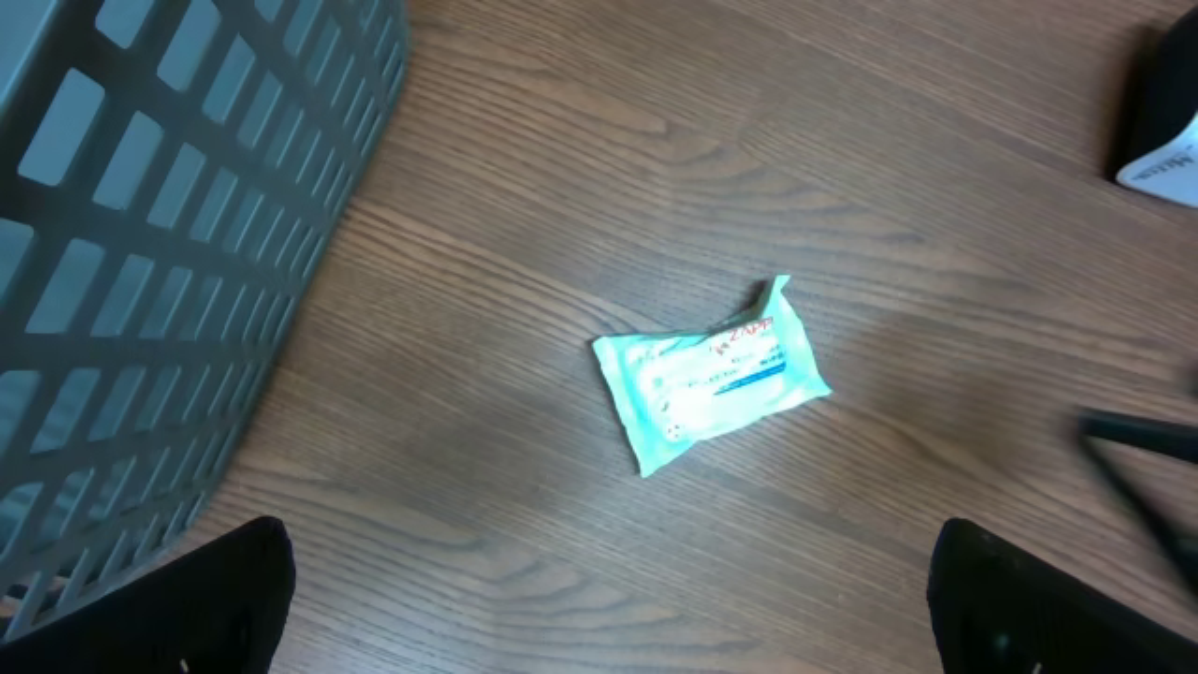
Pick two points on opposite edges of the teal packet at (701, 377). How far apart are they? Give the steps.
Real span ≈ 12.3 cm
Edge pixels: (616, 409), (805, 338)
Span in the image = √((805 - 616)² + (409 - 338)²) = 202 px
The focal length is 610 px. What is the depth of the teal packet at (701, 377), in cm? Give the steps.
Distance from the camera = focal length · real span / span in the image = 610 · 12.3 / 202 = 37.1 cm
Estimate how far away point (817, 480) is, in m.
0.384
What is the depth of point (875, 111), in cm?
40.0
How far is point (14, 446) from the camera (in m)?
0.165
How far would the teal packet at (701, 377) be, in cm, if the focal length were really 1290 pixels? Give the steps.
Distance from the camera = focal length · real span / span in the image = 1290 · 12.3 / 202 = 78.5 cm
